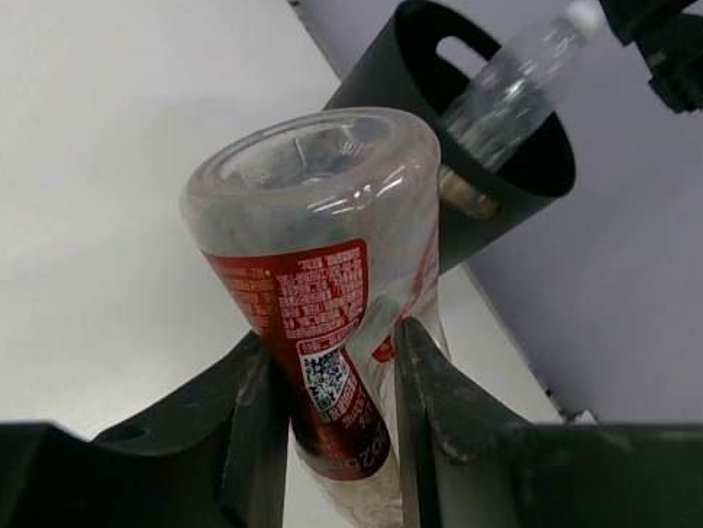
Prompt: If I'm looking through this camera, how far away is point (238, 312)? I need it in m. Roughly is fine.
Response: 0.50 meters.

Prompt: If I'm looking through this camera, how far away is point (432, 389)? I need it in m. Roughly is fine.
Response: 0.09 meters.

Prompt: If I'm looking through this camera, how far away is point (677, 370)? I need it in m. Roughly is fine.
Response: 0.65 meters.

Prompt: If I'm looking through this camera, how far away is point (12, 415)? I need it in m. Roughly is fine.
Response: 0.37 meters.

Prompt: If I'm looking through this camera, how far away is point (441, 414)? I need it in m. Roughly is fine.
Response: 0.08 meters.

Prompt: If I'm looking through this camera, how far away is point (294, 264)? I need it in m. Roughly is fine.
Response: 0.11 meters.

